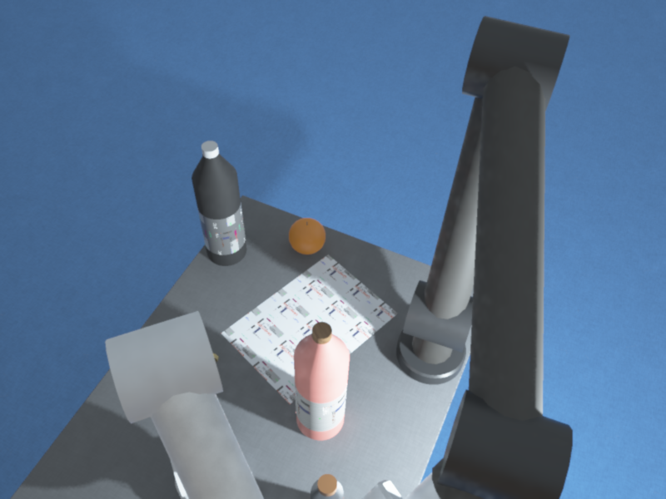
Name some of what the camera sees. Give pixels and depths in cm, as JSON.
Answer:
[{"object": "bottle", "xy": [219, 207], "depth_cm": 128.0}]

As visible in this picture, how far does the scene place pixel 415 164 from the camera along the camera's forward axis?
2.917 meters

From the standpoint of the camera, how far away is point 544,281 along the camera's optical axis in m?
2.535

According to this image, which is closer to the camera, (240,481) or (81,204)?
(240,481)

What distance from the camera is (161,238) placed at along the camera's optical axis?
2.622m

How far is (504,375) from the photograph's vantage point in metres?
0.677

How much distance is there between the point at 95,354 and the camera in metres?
2.293

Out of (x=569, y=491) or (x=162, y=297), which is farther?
(x=162, y=297)

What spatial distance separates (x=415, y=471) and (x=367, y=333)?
291 mm

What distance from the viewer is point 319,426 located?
1141 mm

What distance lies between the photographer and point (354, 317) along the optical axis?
1.355m

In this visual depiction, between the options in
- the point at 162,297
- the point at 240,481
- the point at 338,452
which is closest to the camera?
the point at 240,481

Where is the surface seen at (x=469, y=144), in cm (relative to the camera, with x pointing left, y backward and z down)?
(-19.2, -92.6, -14.8)

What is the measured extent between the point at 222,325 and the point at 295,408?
9.29 inches

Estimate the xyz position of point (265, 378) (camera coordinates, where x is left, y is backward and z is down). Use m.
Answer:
(0.129, -1.264, 0.249)

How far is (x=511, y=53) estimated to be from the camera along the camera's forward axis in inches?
31.94

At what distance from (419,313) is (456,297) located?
3.14 inches

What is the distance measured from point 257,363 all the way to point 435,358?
0.345m
